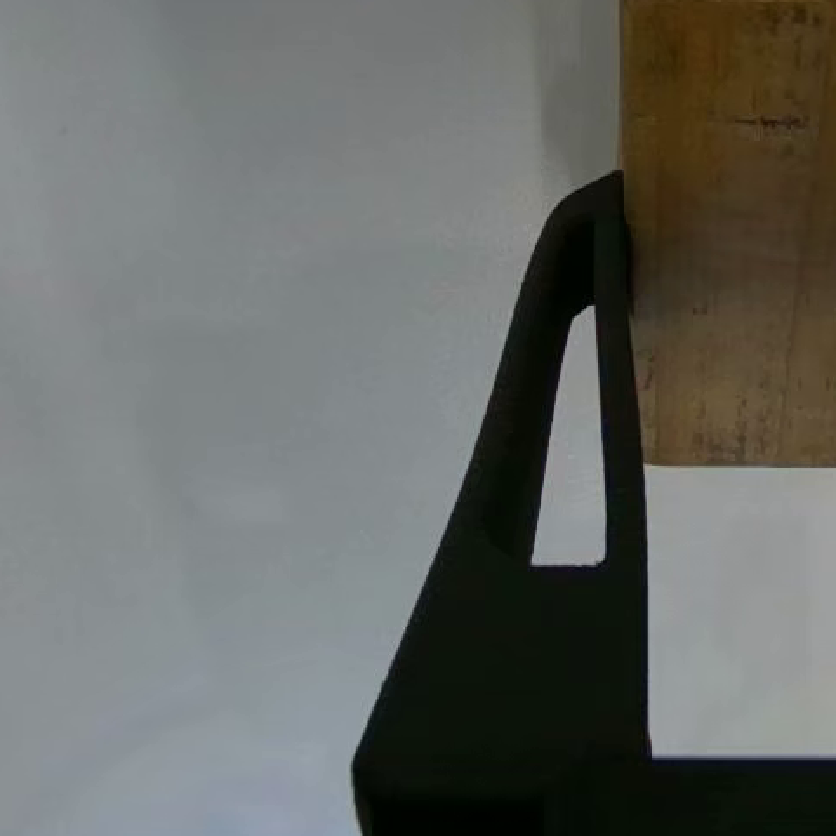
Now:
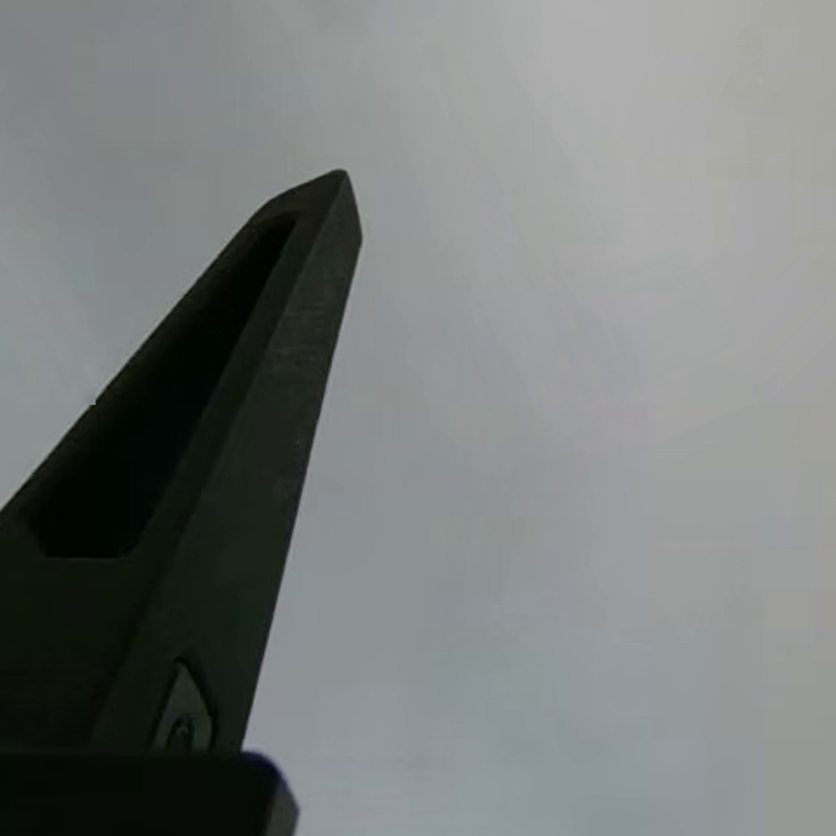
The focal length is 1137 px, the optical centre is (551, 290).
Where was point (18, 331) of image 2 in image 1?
[130, 495]
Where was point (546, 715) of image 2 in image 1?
out of view
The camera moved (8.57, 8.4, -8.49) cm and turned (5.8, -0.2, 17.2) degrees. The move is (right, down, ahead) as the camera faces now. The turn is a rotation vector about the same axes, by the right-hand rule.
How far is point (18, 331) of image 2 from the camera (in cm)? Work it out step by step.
In image 1: (130, 495)
Lens distortion: too large to triangulate
Depth by eye ≈ 32.6 cm
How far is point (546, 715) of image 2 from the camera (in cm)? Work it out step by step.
In image 1: out of view, so can't triangulate
Depth by eye ≈ 46.7 cm
